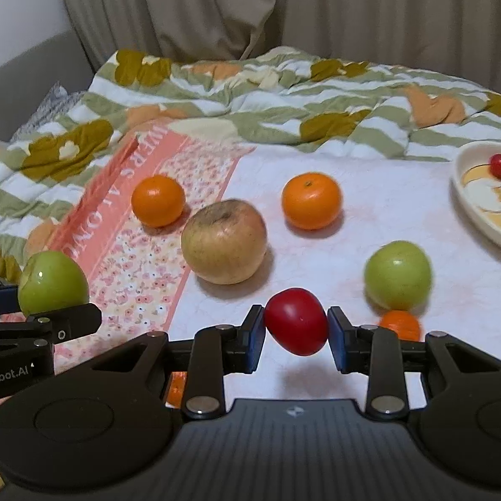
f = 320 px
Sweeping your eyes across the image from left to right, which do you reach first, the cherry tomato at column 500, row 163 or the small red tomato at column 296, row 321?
The small red tomato
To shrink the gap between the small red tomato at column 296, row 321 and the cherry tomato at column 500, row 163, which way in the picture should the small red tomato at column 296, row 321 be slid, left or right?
Right
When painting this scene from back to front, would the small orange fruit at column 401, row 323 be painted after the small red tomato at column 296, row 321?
No
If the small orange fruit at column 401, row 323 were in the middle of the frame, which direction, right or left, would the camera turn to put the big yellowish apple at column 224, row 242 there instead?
Left
